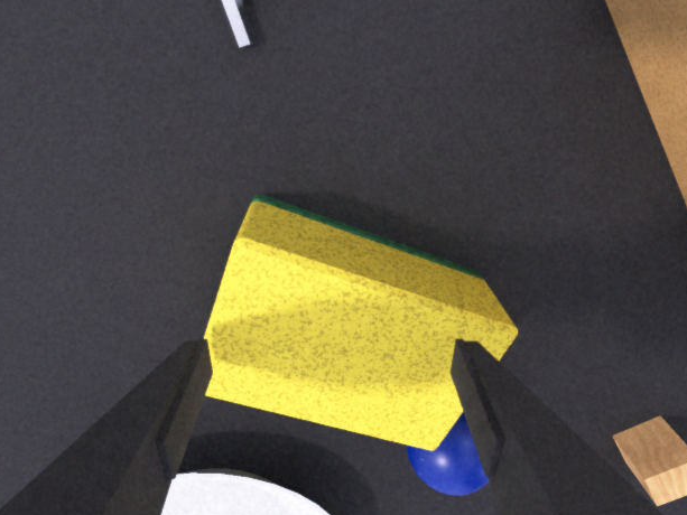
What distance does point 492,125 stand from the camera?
0.146m

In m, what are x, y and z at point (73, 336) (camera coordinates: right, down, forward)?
(-0.112, 0.033, 0.177)

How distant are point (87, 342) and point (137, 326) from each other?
0.075 ft

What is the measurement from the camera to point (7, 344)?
177 mm

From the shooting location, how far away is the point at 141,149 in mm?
144

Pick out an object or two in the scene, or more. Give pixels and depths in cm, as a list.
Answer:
- sponge (345, 326): 13.2 cm
- block (660, 460): 20.0 cm
- ball (451, 462): 16.9 cm

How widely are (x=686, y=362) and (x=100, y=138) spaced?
10.34 inches

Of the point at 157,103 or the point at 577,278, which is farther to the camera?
the point at 577,278

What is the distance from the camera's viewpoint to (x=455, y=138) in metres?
0.147

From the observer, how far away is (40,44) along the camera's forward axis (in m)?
0.129

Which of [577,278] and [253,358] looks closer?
[253,358]

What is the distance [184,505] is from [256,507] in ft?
0.122

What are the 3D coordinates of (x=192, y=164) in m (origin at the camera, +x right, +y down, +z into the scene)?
(-0.052, -0.032, 0.147)

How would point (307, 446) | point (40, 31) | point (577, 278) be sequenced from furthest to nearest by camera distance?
point (307, 446) → point (577, 278) → point (40, 31)

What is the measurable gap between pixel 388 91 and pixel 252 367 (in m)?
0.100

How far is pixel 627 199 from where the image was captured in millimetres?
160

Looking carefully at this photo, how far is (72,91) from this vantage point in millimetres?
135

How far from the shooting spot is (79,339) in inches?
7.01
